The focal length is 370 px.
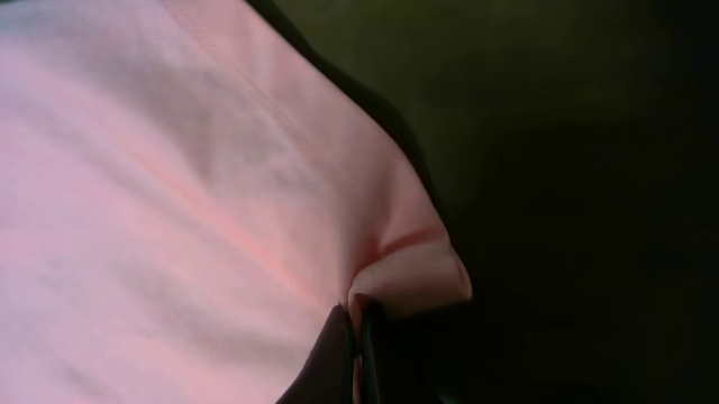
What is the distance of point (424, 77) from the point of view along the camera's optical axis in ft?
0.308

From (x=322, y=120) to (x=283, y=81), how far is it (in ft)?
0.061

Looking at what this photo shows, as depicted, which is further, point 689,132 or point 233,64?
point 233,64

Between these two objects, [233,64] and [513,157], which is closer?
[513,157]

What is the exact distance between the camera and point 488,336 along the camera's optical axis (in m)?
0.090

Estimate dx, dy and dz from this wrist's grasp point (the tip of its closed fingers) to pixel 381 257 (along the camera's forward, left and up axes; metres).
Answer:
(0.006, -0.007, 0.019)

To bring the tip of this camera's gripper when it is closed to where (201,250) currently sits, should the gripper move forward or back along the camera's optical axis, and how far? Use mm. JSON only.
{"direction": "forward", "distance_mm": 28}

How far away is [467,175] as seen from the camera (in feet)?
0.295

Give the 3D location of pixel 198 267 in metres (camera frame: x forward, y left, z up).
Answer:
(0.123, 0.053, -0.023)

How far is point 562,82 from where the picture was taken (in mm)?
81

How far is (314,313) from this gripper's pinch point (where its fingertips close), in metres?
0.017

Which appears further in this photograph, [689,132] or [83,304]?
[83,304]

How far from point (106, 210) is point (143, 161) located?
27 mm

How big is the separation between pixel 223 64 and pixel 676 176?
0.409ft

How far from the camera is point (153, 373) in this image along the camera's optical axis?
0.432 ft

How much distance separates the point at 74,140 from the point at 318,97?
111 mm

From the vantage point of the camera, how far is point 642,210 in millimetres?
76

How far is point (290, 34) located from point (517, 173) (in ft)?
0.247

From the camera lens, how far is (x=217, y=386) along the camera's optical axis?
12.1cm

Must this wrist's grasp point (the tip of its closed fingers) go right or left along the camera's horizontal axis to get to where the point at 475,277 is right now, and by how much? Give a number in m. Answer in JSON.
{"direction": "right", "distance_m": 0.030}

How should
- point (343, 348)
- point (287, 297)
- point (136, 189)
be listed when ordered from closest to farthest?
point (343, 348)
point (287, 297)
point (136, 189)

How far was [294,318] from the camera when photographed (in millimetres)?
110

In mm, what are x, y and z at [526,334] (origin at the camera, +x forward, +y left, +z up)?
(86, -40, -32)

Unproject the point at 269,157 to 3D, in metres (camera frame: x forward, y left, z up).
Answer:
(0.113, 0.027, 0.013)

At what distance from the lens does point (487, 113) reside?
0.288 feet

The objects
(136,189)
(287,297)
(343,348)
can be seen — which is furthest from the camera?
(136,189)

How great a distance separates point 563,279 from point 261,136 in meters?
0.091
